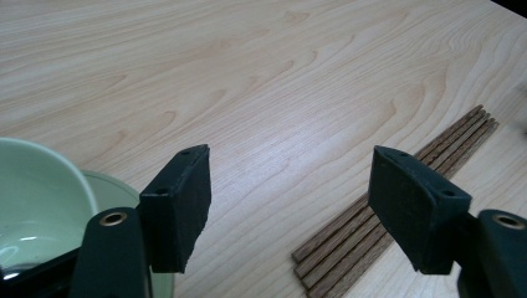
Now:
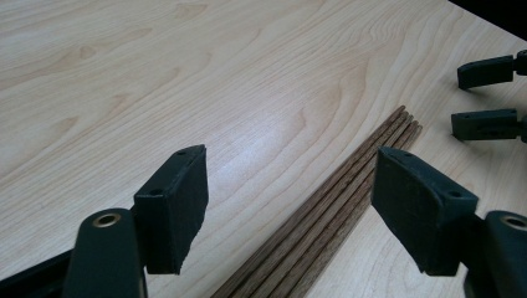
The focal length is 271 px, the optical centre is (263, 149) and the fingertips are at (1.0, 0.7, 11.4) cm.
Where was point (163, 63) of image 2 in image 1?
[281, 56]
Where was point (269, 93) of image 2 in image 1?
[365, 85]
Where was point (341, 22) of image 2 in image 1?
[422, 33]
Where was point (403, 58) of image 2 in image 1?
[480, 67]
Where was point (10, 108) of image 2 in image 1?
[181, 79]
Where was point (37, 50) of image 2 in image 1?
[192, 41]
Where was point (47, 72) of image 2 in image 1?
[201, 57]
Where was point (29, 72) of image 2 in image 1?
[189, 56]
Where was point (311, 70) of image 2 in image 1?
[398, 70]
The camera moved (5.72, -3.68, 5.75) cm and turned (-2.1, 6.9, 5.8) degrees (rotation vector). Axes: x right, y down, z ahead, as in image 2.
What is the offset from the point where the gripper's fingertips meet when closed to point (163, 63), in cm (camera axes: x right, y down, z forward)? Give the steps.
Same point in image 1: (281, 56)
Lens distortion: small
Corrected for the turn = (281, 56) rotated by (2.1, -6.9, -5.8) degrees = (238, 45)
Shift in x = 238 - 163 = 75 px
Pixels from centre = 238 - 263 = -25 px
Depth = (focal length * move right - pixels from centre * move ahead) / shift = (271 * 5.72 - (-25) * 5.75) / 75 = (1550.12 - (-143.75)) / 75 = 1693.87 / 75 = 22.6 cm
Right of the camera = (x - centre x) * depth / focal length = (163 - 263) * 22.6 / 271 = -8.3 cm
Down from the camera = (y - centre y) * depth / focal length = (63 - 149) * 22.6 / 271 = -7.2 cm
From the fingertips = (right, down, depth) - fingertips = (-8.3, -7.2, 22.6) - (1.0, 0.7, 11.4) = (-9.3, -7.9, 11.2) cm
Would the fingertips close on that exact spot? no
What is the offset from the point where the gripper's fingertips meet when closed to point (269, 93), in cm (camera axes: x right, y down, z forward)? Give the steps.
Same point in image 1: (365, 85)
Lens distortion: small
Corrected for the turn = (365, 85) rotated by (2.1, -6.9, -5.8) degrees = (323, 69)
Shift in x = 323 - 269 = 54 px
Pixels from centre = 323 - 263 = 60 px
Depth = (focal length * move right - pixels from centre * move ahead) / shift = (271 * 5.72 - 60 * 5.75) / 54 = (1550.12 - 345) / 54 = 1205.12 / 54 = 22.3 cm
Right of the camera = (x - centre x) * depth / focal length = (269 - 263) * 22.3 / 271 = 0.5 cm
Down from the camera = (y - centre y) * depth / focal length = (93 - 149) * 22.3 / 271 = -4.6 cm
From the fingertips = (right, down, depth) - fingertips = (0.5, -4.6, 22.3) - (1.0, 0.7, 11.4) = (-0.5, -5.3, 10.9) cm
Would the fingertips close on that exact spot? no
